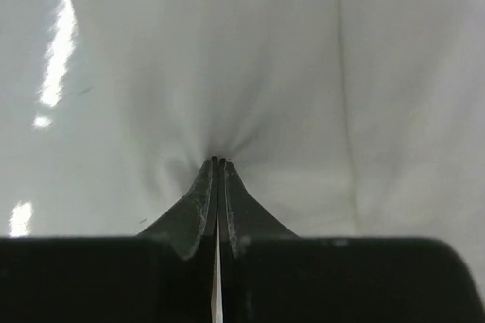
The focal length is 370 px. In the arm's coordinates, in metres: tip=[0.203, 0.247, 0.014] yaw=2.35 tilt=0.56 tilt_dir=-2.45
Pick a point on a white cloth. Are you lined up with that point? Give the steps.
White cloth: at (326, 40)
Going straight down, the gripper lands at: (217, 164)
Offset right in the image ≈ 0.042 m
Offset up in the image ≈ 0.051 m
Image right, in the arm's axes = (cos(yaw), sin(yaw)) = (cos(2.35), sin(2.35)) = (-0.703, 0.711)
Image up, in the arm's axes = (-sin(yaw), cos(yaw)) = (-0.711, -0.703)
Move = offset right × image right + offset up × image up = 0.042 × (-0.703, 0.711) + 0.051 × (-0.711, -0.703) = (-0.066, -0.006) m
Target = tip + move = (0.203, 0.247) + (-0.066, -0.006) = (0.137, 0.241) m
Length of the move = √((-0.066)² + (-0.006)²) = 0.066 m
Lined up (within 0.02 m)? 0.066 ≥ 0.02, so no
